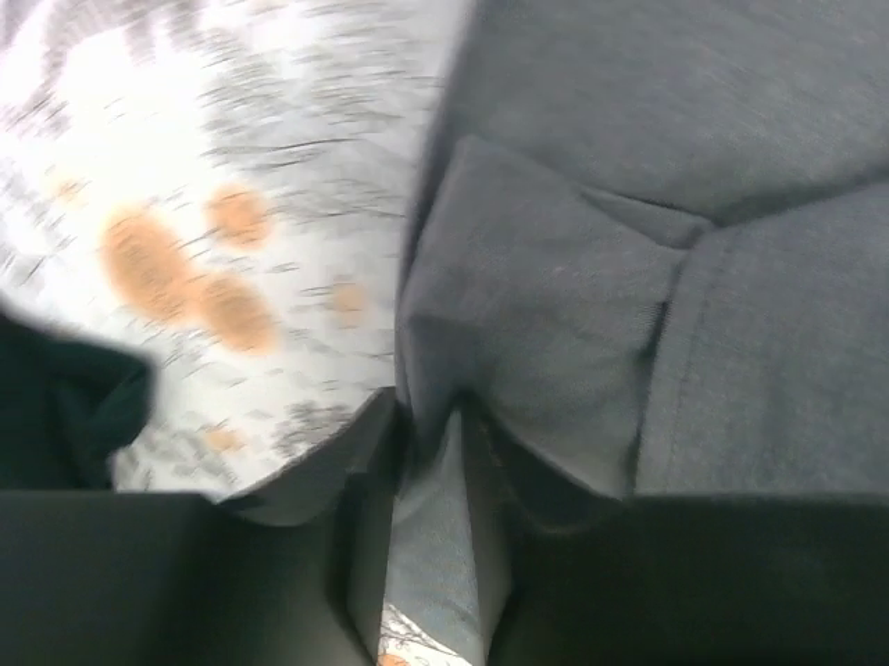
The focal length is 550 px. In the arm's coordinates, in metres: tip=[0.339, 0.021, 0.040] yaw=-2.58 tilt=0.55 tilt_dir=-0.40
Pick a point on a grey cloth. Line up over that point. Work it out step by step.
Grey cloth: pixel (724, 111)
Going straight down, the gripper lands at: (428, 403)
Offset right in the picture ≈ 0.062 m
Offset up in the picture ≈ 0.074 m
Picture right, in the arm's axes = (cos(yaw), sin(yaw)) = (cos(-2.58), sin(-2.58)) = (-0.846, -0.533)
Picture up, in the arm's axes = (-sin(yaw), cos(yaw)) = (0.533, -0.846)
Move = offset right × picture right + offset up × picture up = 0.062 × (-0.846, -0.533) + 0.074 × (0.533, -0.846) = (-0.013, -0.096) m
Goal = tip + move = (0.339, 0.021) + (-0.013, -0.096) = (0.326, -0.075) m
Length of the move = √((-0.013)² + (-0.096)²) = 0.097 m
Already lined up (within 0.02 m)? 0.097 ≥ 0.02, so no
